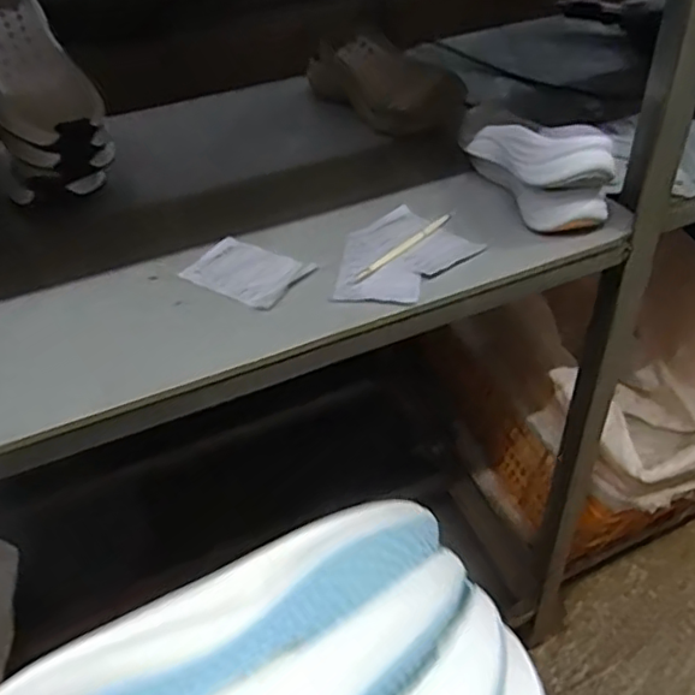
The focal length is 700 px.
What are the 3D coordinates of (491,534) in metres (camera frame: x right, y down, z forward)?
(0.295, 0.384, 1.441)

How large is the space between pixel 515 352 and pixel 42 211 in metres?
0.849

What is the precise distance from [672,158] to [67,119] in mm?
654

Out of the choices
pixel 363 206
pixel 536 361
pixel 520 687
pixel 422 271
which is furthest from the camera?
pixel 536 361

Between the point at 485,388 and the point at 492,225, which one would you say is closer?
the point at 492,225

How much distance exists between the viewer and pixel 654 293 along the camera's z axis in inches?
60.02

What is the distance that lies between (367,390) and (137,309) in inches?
33.92

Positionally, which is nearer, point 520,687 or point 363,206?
point 520,687

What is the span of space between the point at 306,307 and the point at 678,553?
1261mm

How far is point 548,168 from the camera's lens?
686mm

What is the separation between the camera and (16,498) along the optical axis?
4.585 ft

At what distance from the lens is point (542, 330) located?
1266mm

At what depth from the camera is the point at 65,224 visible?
2.849ft

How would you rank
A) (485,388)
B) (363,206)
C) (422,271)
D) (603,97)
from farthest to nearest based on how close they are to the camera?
1. (485,388)
2. (603,97)
3. (363,206)
4. (422,271)

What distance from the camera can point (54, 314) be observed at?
27.61 inches

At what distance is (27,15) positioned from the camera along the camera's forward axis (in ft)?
2.879

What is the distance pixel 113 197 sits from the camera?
0.880 m

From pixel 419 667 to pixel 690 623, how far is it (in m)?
1.369

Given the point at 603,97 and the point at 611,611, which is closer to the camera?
the point at 603,97

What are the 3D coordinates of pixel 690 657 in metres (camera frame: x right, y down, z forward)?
(0.671, 0.605, 1.370)

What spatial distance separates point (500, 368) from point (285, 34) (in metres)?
1.275

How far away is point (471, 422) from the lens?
4.909 ft

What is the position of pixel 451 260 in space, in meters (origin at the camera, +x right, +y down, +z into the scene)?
(0.108, -0.090, 0.728)
